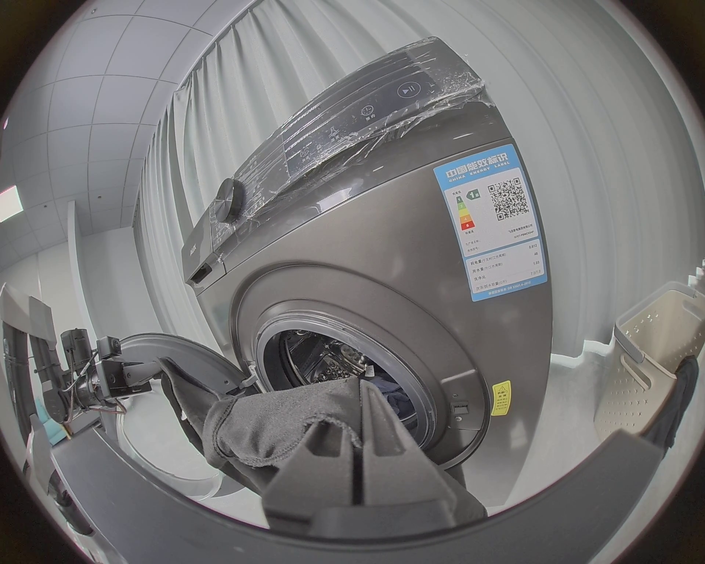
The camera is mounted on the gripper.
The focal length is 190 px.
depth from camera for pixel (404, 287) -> The camera is separated from pixel (404, 287) by 166 millimetres.
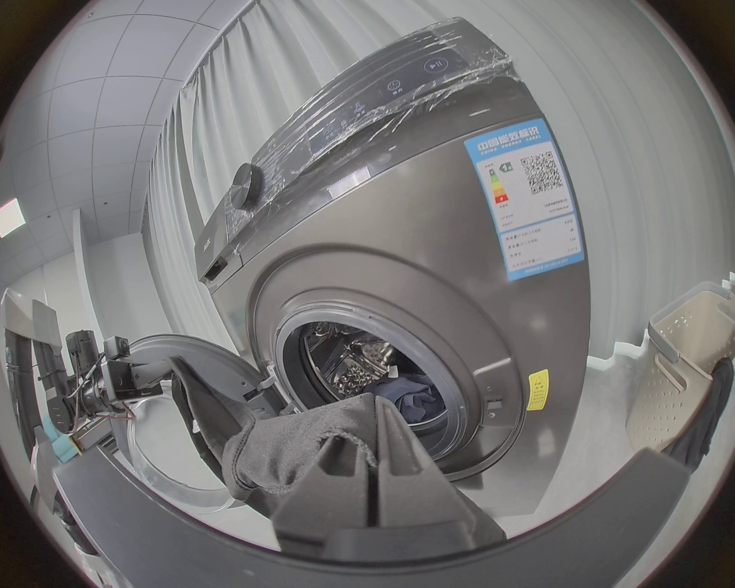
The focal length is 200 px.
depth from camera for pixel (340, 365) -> The camera is separated from pixel (340, 365) by 624 millimetres.
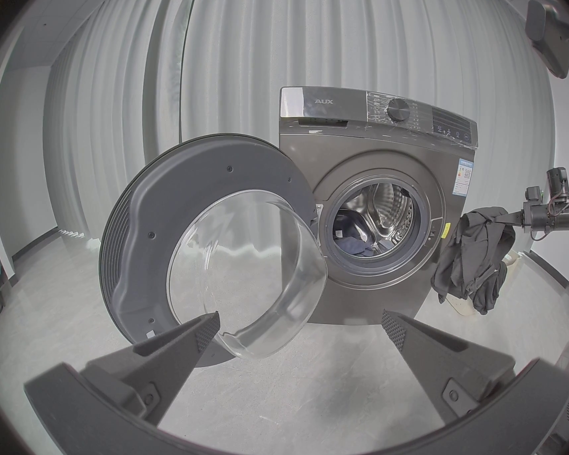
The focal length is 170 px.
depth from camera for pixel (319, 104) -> The camera is separated from pixel (319, 104) by 359 millimetres.
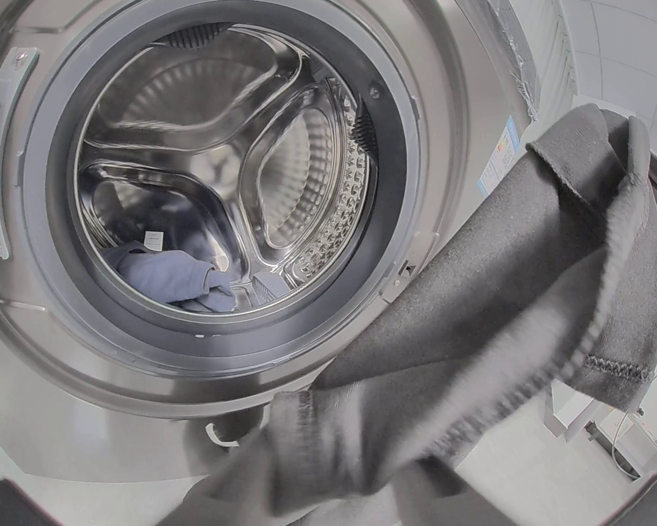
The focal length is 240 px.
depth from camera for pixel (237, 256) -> The camera is separated from pixel (237, 256) by 496 millimetres.
